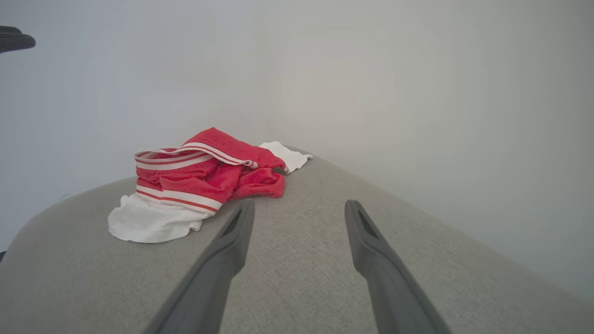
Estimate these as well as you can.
Prompt: Let me know the depth of pixel x=242, y=172. I need it in millimetres. No need to be exact. Just the number.
Response: 337

Prompt: How far away from the viewer does pixel x=207, y=17 sit? I need it in millimetres. No need to be exact. Just the number.
Response: 727

Prompt: What's the depth of pixel x=418, y=113 in this frame? I need it in millimetres. No need to be exact. Just the number.
Response: 462

Prompt: What distance is pixel x=512, y=287 from the camera at? I need it in millimetres. No need to be exact. Just the number.
Response: 227

Prompt: If I'm looking through this camera, how far away is pixel x=105, y=223? I need it in millimetres. No need to be exact. Just the number.
Response: 296

Prompt: which is deeper pixel x=365, y=317 or pixel x=209, y=187
Response: pixel x=209, y=187

